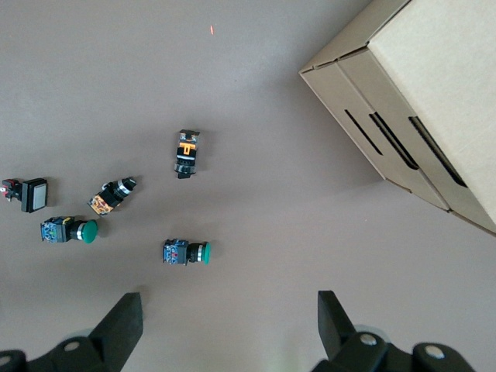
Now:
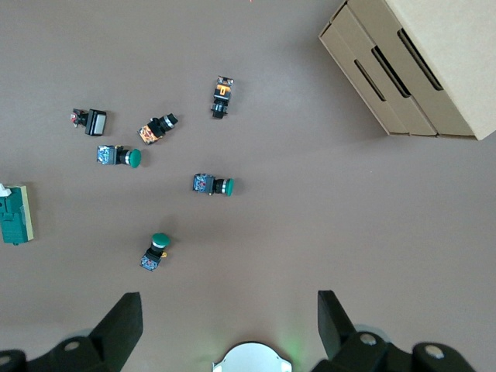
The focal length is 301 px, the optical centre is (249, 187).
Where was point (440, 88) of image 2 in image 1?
[463, 184]
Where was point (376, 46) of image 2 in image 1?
[375, 113]
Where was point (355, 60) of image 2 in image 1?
[346, 110]
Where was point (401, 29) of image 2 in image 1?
[414, 117]
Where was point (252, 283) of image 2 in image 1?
[240, 345]
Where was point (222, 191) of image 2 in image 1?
[197, 260]
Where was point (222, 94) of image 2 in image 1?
[186, 153]
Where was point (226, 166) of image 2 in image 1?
[200, 228]
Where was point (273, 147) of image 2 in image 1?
[253, 203]
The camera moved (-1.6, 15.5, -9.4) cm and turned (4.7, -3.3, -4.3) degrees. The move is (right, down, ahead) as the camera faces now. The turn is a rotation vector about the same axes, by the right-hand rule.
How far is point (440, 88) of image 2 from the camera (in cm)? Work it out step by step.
Match in image 1: (463, 184)
Lens distortion: small
Corrected for the turn = (463, 184) rotated by (-4.7, 3.3, 4.3) degrees = (490, 227)
Disparity in y = 227 - 88 = 139 px
Pixels from centre = 227 - 187 = 40 px
Depth = (focal length × move down - pixels from centre × move ahead) / disparity = (301 × 15.5 - 40 × (-9.4)) / 139 = (4665.5 - (-376)) / 139 = 5041.5 / 139 = 36.3 cm
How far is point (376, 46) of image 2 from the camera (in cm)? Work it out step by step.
Match in image 1: (375, 113)
Lens distortion: small
Corrected for the turn = (375, 113) rotated by (-4.7, 3.3, 4.3) degrees = (398, 147)
Disparity in y = 147 - 46 = 101 px
Pixels from centre = 147 - 187 = -40 px
Depth = (focal length × move down - pixels from centre × move ahead) / disparity = (301 × 15.5 - (-40) × (-9.4)) / 101 = (4665.5 - 376) / 101 = 4289.5 / 101 = 42.5 cm
